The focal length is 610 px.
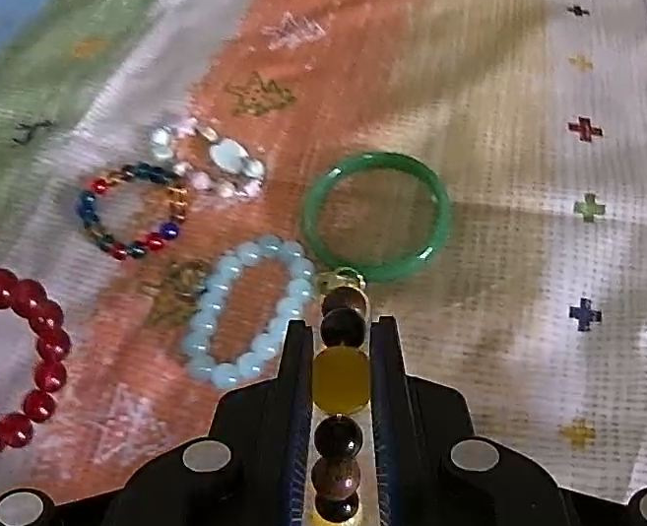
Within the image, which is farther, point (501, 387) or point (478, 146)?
point (478, 146)

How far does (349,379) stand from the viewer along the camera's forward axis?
117mm

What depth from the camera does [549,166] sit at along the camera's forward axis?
0.970 feet

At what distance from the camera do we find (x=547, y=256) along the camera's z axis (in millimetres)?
272

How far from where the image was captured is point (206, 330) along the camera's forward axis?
10.67 inches

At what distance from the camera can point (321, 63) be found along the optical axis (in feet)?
1.170

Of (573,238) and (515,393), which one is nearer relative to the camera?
(515,393)

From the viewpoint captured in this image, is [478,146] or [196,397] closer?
[196,397]

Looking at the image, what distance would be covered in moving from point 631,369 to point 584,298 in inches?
1.60

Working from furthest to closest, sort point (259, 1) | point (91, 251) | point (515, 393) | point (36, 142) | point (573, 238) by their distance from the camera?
point (259, 1) > point (36, 142) > point (91, 251) > point (573, 238) > point (515, 393)

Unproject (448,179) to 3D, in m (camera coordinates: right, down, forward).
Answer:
(0.063, -0.042, 0.301)

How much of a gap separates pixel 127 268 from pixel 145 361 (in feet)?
0.172

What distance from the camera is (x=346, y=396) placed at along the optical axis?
4.58 inches

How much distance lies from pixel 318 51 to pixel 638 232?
0.219 m

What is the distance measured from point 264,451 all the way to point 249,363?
0.179m

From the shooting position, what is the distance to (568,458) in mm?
224

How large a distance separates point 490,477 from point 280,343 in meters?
0.193

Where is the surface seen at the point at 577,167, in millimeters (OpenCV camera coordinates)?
(132, -48, 294)

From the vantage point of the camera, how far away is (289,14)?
385 millimetres

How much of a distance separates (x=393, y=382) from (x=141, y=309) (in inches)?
8.12

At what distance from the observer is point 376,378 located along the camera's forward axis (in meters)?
0.103

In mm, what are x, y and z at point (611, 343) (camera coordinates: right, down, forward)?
(127, 38, 248)

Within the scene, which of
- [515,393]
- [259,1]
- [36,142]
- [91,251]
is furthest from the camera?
[259,1]
